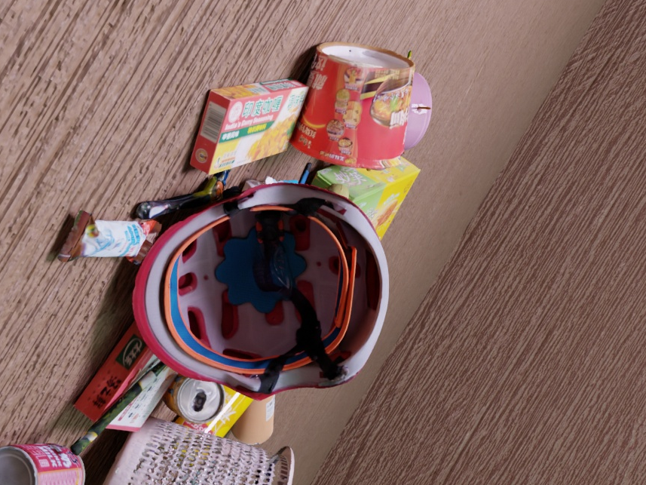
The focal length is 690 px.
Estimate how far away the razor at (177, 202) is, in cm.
67.1
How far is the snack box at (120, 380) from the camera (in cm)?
74.4
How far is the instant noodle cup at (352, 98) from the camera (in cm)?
76.8
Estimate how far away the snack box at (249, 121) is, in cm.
69.4
